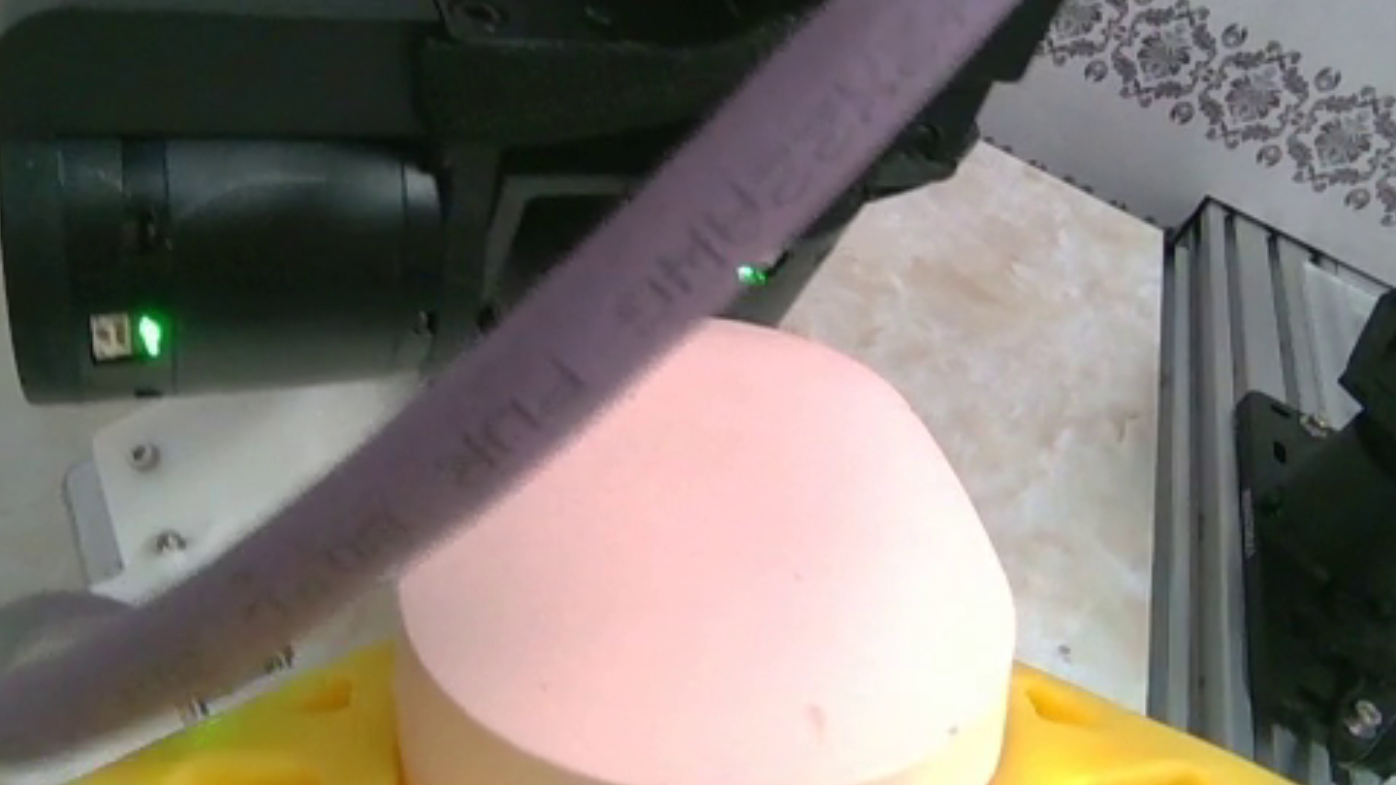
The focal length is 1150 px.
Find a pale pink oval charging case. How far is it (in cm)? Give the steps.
Position in the image: (702, 673)
Edge pixels: (396, 658), (1010, 658)
Apparent size = 1010 − 396 = 614 px
True size ≈ 3.8 cm
Depth = focal length × true size ÷ apparent size = 1150 × 3.8 ÷ 614 = 7.1 cm
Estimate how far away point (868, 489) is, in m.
0.081
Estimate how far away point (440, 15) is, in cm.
14.0
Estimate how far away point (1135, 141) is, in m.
0.735
